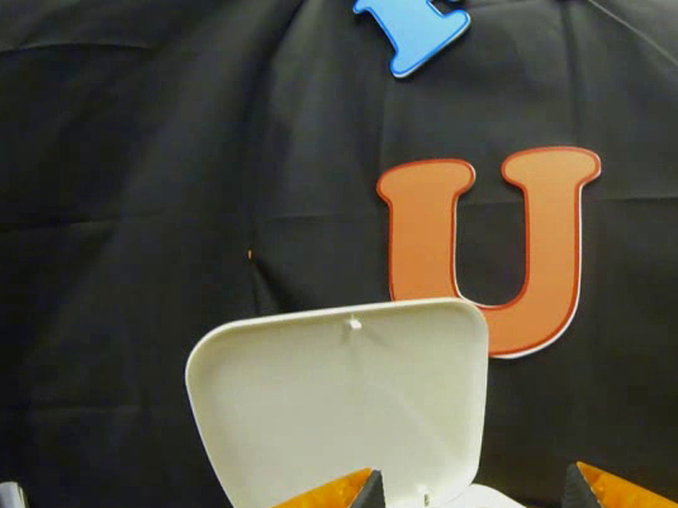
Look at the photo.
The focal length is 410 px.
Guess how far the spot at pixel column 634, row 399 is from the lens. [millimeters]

328

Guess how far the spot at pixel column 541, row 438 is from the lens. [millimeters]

403

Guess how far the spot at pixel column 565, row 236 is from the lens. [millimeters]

397

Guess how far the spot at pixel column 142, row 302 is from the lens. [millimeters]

636

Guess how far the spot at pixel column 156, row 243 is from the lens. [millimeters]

650

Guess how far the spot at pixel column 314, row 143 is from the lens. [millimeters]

665

